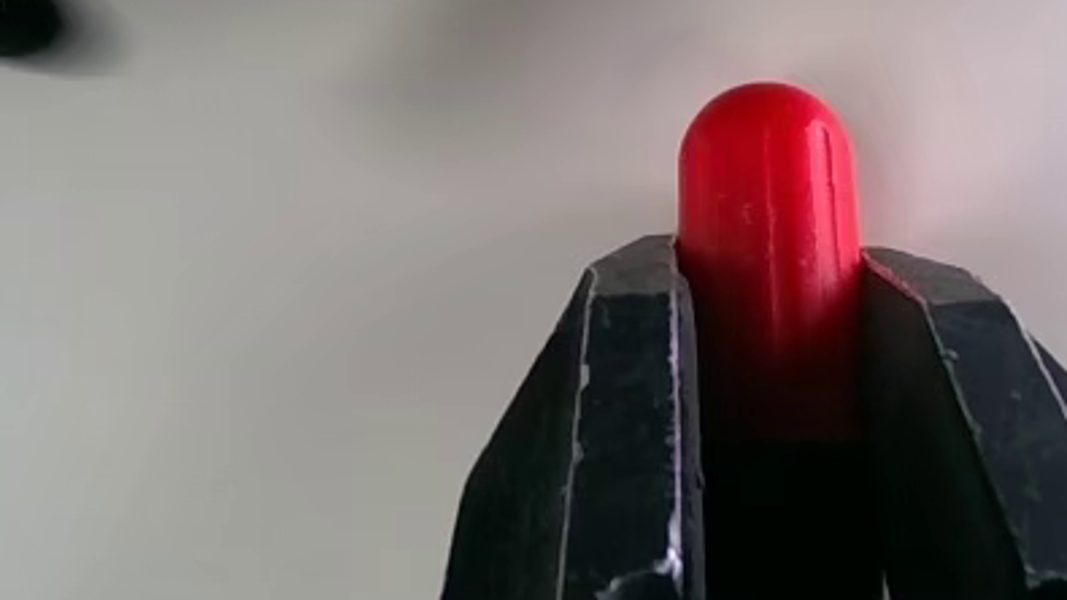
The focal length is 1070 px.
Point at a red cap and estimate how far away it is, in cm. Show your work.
Location: (771, 266)
Edge pixels: (682, 263), (860, 263)
Span in the image = 860 - 682 = 178 px
Real span ~ 1.5 cm
Distance from the camera = focal length * real span / span in the image = 1070 * 1.5 / 178 = 9.0 cm
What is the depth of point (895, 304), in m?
0.084
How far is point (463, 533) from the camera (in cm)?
6.3
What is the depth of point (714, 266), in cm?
9.1
